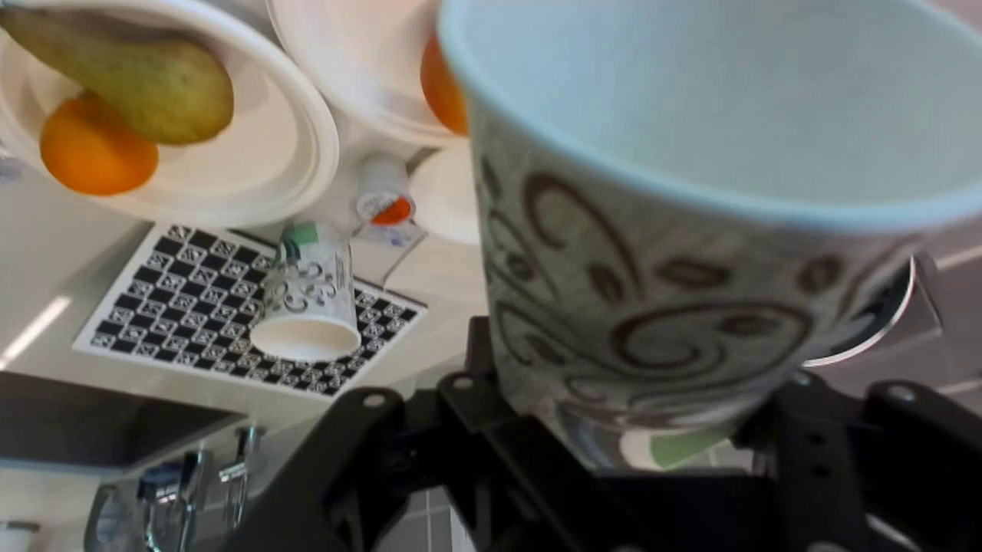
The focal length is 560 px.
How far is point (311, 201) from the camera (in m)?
0.463
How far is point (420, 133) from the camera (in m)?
0.415
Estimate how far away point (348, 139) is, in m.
0.435
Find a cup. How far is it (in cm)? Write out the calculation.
Position in the image: (304, 330)
Endpoints: (305, 221), (305, 360)
Apparent span = 360 - 221 = 139 px
Actual span ~ 13.1 cm
Distance = focal length * actual span / apparent span = 560 * 13.1 / 139 = 52.8 cm
